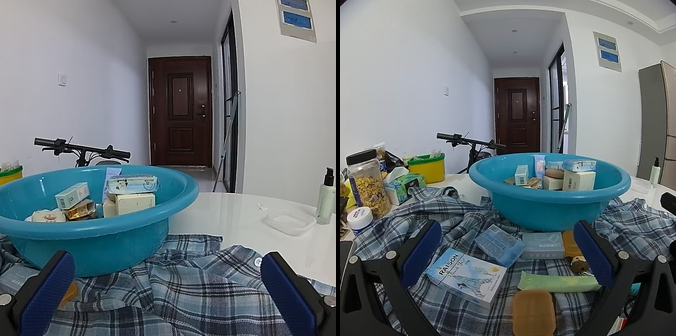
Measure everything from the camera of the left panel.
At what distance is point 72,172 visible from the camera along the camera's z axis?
1.443 ft

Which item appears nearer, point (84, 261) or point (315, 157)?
point (84, 261)

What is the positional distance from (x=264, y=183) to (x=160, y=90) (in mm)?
3063

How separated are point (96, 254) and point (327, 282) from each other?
0.935 ft

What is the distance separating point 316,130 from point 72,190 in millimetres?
1784

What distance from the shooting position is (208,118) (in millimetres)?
4068

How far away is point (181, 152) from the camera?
4293 mm

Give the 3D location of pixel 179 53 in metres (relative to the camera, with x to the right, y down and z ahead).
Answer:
(0.221, -2.243, 3.893)

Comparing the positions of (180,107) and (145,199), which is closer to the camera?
(145,199)

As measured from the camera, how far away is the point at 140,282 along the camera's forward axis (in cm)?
23.0

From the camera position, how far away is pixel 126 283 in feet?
0.739

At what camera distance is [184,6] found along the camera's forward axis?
241.4 cm

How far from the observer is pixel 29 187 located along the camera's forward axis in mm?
359

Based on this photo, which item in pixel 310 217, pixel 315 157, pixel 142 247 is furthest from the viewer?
pixel 315 157

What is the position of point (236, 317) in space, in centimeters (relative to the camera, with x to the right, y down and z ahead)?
(6.7, 14.1, 16.9)

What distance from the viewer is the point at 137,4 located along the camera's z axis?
2289mm

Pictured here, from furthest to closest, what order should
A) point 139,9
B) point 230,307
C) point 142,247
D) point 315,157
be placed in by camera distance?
point 139,9 > point 315,157 > point 142,247 > point 230,307

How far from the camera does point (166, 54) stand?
154.73 inches

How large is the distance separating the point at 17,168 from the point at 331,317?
69.1 centimetres

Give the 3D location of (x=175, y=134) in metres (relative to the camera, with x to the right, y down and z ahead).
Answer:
(0.134, -0.648, 4.231)

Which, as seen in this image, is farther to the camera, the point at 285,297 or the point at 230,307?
the point at 230,307

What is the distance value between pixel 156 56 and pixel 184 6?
1608 millimetres

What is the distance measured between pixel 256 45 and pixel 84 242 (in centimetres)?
177.1
